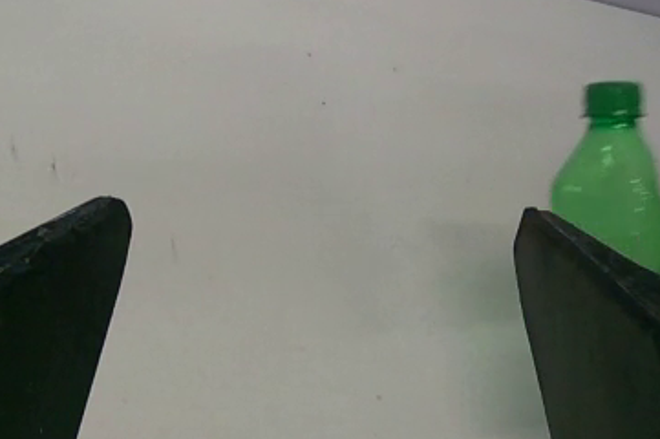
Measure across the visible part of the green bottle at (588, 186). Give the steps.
Physical span ≈ 5.4 cm
Opposite edges: (551, 194), (655, 172)
Apparent span = sqrt((655 - 551)^2 + (194 - 172)^2) = 106 px
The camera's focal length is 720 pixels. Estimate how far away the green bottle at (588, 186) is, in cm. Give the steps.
Distance from the camera = focal length * physical span / apparent span = 720 * 5.4 / 106 = 36.7 cm
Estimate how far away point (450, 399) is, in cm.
48.4
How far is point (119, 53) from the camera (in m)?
0.503
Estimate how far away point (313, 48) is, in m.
0.593
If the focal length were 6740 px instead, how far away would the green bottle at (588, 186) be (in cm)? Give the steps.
Distance from the camera = focal length * physical span / apparent span = 6740 * 5.4 / 106 = 343.4 cm
